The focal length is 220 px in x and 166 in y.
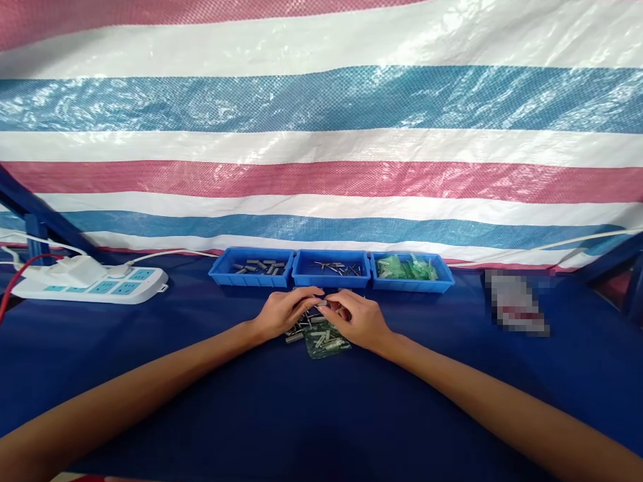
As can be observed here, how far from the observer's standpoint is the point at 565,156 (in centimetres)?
29.2

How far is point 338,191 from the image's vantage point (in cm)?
37.1

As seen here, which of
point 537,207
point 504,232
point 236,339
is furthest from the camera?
point 504,232

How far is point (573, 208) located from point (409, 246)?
272 millimetres

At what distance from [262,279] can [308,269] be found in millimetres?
102

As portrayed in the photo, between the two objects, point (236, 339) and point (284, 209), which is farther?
point (284, 209)

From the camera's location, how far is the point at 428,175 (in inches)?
13.34

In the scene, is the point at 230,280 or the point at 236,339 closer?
the point at 236,339

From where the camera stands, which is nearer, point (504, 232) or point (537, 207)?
point (537, 207)

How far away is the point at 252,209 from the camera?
416 mm

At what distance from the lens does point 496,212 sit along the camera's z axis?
37.1 cm

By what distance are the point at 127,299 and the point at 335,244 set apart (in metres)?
0.395

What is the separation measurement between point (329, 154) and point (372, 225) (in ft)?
0.603

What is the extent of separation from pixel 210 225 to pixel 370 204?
314mm

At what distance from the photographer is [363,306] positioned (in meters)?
0.310

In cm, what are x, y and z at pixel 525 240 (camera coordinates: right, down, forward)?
(39.0, -0.2, 41.2)

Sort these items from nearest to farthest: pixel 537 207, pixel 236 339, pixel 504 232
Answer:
pixel 236 339, pixel 537 207, pixel 504 232

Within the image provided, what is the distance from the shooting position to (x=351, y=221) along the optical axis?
418mm

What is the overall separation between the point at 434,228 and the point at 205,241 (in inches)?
18.94

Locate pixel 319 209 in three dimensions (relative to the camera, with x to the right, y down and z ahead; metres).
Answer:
(-0.003, -0.075, 0.399)

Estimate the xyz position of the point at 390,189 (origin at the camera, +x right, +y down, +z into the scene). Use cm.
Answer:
(11.4, -11.2, 36.1)

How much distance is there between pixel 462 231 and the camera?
412 millimetres

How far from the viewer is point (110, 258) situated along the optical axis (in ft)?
1.874
